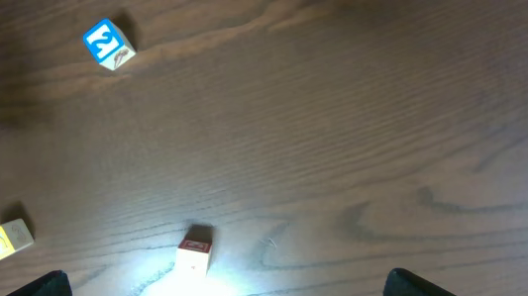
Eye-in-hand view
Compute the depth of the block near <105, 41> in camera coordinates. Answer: The block near <105, 41> sits about 28.2 centimeters away.
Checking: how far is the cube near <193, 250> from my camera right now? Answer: The depth is 29.7 centimeters.
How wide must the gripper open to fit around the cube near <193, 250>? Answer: Maybe 3.1 centimeters.
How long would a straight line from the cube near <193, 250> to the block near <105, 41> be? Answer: It's about 20.4 centimeters.
